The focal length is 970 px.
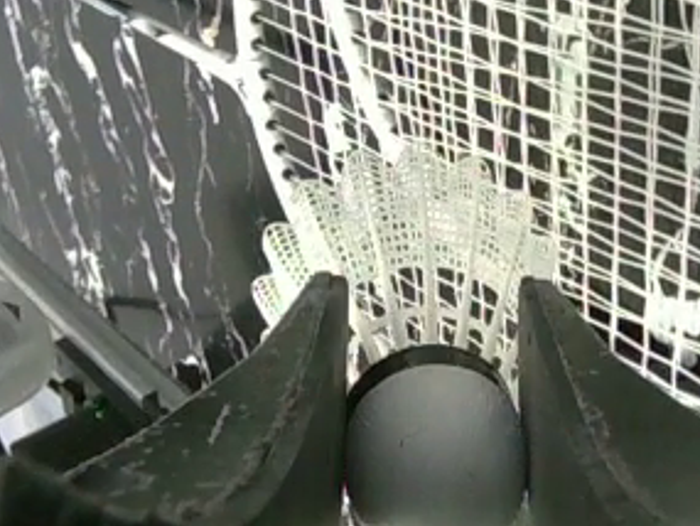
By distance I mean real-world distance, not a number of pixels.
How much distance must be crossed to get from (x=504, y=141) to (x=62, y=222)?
422 millimetres

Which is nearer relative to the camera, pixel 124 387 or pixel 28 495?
pixel 28 495

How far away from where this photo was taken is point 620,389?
95mm

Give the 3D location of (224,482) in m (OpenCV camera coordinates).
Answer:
(-0.009, 0.016, 0.075)

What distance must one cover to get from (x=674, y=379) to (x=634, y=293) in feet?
0.075

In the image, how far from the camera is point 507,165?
24.6 centimetres

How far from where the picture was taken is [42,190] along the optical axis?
0.619 meters

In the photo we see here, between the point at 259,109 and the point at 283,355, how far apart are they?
21.4 centimetres

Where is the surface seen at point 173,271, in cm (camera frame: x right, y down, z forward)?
(-8.5, 0.3, 48.3)

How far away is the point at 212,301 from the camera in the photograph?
0.456 meters

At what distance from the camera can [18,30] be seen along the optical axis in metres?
0.544

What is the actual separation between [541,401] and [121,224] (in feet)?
1.413

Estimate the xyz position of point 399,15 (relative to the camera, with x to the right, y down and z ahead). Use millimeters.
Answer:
(13, -67, 256)

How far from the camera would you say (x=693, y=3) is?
0.599 ft

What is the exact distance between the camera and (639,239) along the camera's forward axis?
22.0cm

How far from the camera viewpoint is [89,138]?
0.514m

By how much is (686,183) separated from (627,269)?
3.1 centimetres

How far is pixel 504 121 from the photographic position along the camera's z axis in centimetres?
24.2

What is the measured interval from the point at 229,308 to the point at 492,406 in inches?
13.05
